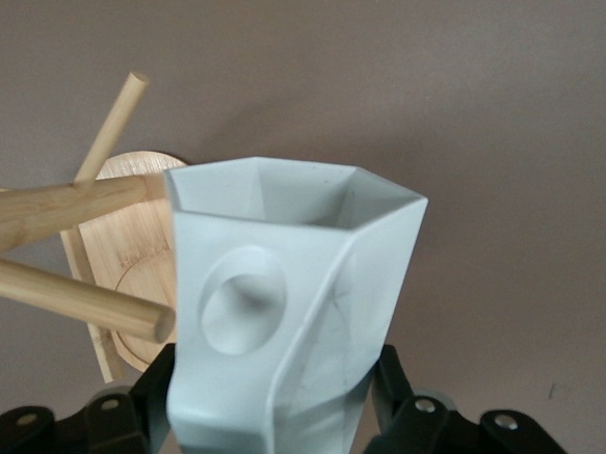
### Compute the depth of point (99,117) in camera coordinates. Answer in centimeters. No need to be exact. Return JSON.
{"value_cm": 35}

### Guess how far point (164,359) is from the lens. Answer in centimeters. No need to be exact. Return JSON.
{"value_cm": 14}

### Which of point (453,87) and point (591,378) is at the front, depth-wise? Return JSON.
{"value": "point (453,87)"}

### What is the distance between the camera and point (186,49)? Answer in centimeters. No need to be exact. Return JSON.
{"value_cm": 35}

### Depth estimate for point (353,112), please. Answer in centimeters. No need to be exact. Return JSON.
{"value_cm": 38}

### Please compute the straight-line distance between point (353,112) and point (164,359). Answer in centimeters. No need to be exact. Return JSON.
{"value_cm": 30}

